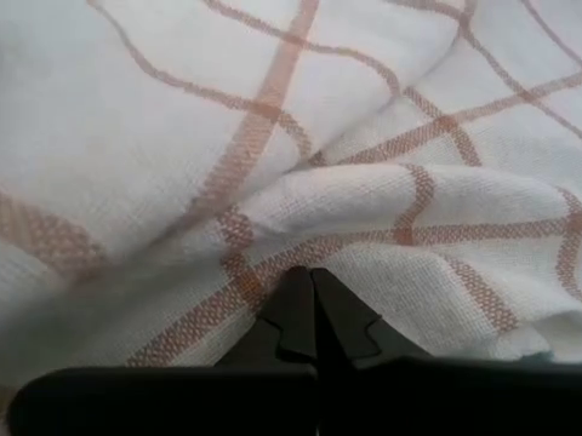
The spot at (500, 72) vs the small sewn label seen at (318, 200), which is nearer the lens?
not in view
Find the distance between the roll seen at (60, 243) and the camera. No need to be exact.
roll not visible
